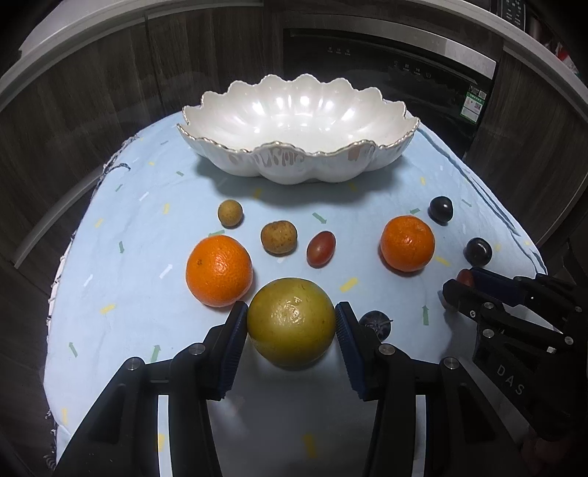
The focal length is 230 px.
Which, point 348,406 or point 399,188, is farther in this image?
point 399,188

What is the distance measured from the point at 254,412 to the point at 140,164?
1.106ft

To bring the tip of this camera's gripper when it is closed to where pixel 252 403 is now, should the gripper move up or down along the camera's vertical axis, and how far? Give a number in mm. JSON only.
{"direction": "down", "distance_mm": 57}

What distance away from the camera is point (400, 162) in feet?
0.830

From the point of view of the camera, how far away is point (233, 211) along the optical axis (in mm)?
184

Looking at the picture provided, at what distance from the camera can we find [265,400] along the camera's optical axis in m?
0.113

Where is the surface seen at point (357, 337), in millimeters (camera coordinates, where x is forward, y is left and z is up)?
(82, -27, -35)

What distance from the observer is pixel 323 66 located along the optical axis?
47.6cm

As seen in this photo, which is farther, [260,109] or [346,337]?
[260,109]

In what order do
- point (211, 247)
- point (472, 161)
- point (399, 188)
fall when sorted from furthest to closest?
1. point (472, 161)
2. point (399, 188)
3. point (211, 247)

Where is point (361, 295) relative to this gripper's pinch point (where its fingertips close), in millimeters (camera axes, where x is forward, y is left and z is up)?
(22, -52, 2)

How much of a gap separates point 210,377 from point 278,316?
0.043 metres

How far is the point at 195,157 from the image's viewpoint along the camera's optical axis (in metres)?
0.263

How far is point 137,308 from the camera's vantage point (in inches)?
5.69

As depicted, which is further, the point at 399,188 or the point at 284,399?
the point at 399,188

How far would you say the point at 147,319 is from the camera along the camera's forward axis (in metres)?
0.140

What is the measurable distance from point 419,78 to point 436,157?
0.278m

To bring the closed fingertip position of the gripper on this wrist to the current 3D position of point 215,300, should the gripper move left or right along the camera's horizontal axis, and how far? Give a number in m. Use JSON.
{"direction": "left", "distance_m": 0.044}

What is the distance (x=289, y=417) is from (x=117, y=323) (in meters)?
0.146

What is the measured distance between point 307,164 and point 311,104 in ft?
0.763

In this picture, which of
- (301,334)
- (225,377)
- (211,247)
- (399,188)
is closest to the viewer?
(225,377)

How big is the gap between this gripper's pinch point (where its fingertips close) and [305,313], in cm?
3.4

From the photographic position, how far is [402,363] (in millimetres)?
63

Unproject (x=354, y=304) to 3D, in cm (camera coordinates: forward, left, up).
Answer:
(14.9, -4.6, -3.8)

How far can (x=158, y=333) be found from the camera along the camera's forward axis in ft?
0.441

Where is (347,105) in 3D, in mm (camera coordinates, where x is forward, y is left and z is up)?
(298, -94, 231)

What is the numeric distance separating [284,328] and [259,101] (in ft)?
1.152
